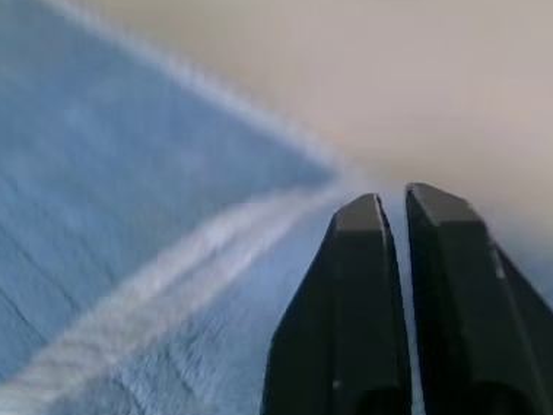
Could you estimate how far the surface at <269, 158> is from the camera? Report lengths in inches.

7.9 inches

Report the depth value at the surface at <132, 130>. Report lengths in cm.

21.4 centimeters

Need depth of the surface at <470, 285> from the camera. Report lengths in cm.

6.5 centimeters

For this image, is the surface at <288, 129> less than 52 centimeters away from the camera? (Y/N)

Y

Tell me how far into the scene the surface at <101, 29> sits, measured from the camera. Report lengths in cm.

25.5 centimeters

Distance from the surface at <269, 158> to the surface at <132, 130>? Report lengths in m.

0.052 meters

